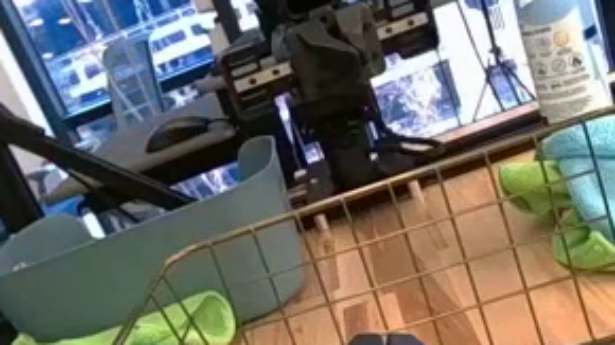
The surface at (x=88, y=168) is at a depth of 757 millimeters.
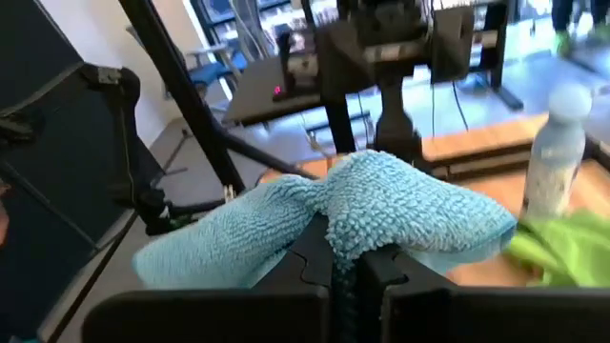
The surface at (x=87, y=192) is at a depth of 2153 millimeters.
